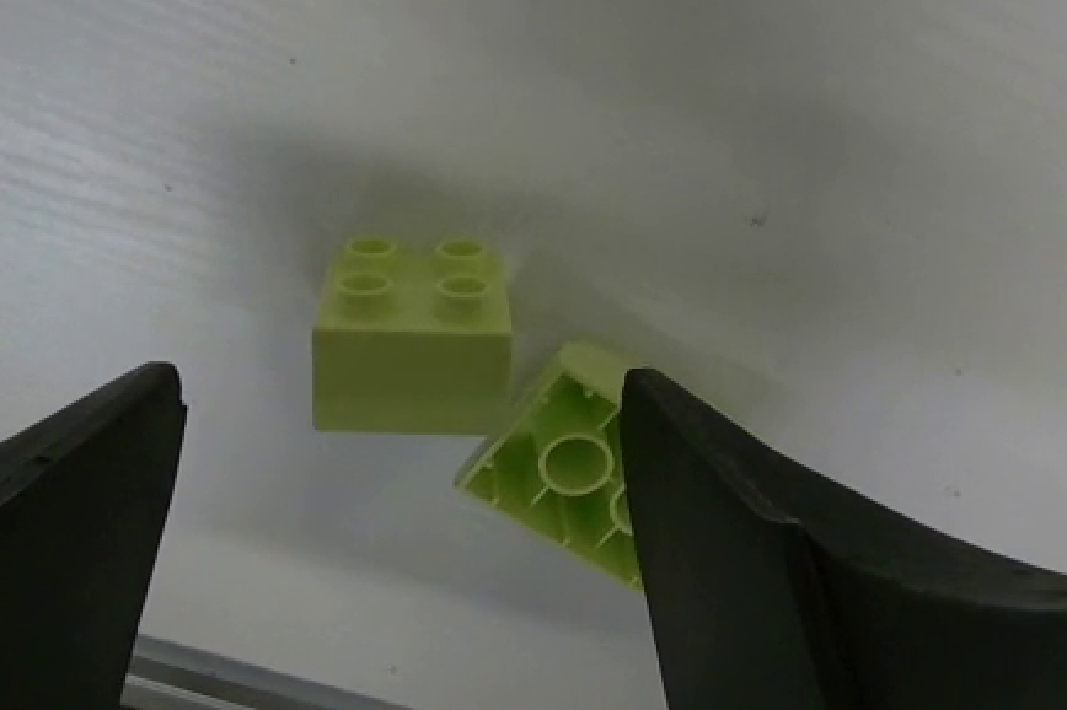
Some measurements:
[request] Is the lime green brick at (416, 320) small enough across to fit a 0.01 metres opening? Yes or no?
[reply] No
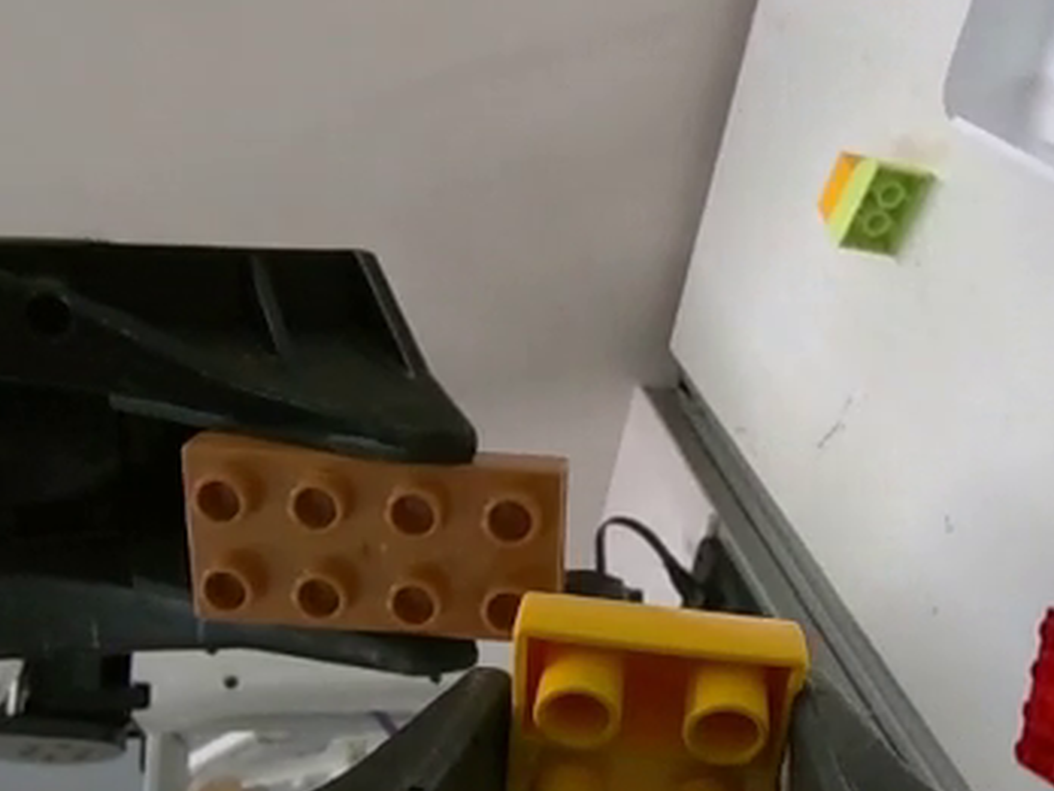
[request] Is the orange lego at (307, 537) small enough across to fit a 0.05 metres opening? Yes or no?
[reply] Yes
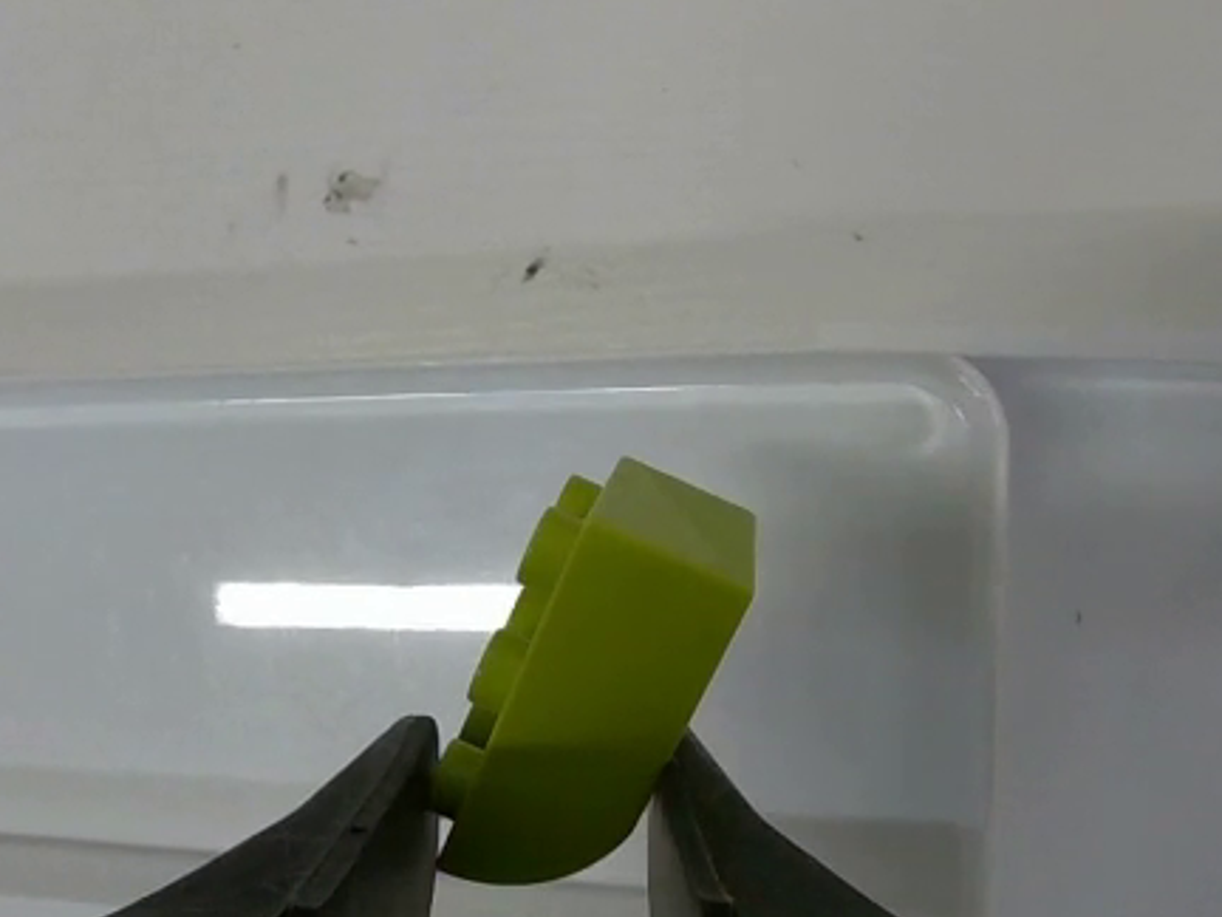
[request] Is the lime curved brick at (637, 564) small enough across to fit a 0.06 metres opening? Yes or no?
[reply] Yes
